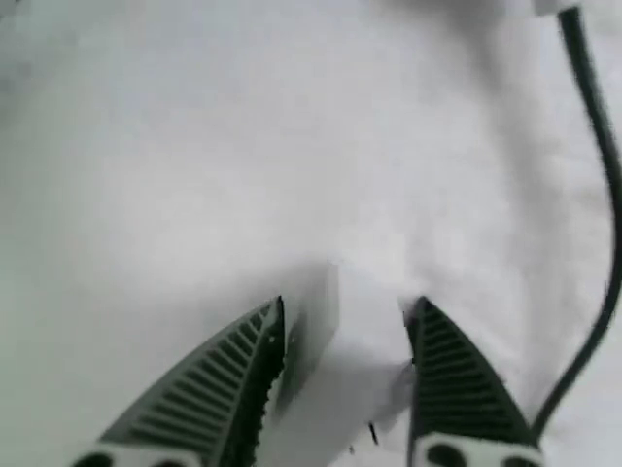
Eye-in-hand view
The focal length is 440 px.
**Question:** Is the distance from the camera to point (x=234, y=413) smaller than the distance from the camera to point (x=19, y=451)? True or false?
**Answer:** True

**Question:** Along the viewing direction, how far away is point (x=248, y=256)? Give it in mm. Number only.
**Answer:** 115

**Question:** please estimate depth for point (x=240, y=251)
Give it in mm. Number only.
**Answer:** 114

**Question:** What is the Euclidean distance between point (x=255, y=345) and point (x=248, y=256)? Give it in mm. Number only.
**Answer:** 24

